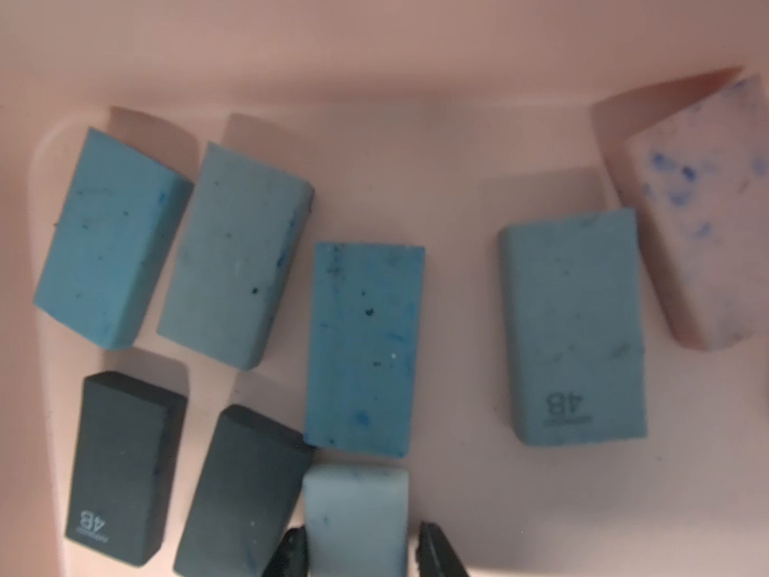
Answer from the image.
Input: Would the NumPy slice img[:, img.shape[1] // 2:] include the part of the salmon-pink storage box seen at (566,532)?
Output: Yes.
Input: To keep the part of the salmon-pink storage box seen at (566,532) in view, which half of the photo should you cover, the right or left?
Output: Left.
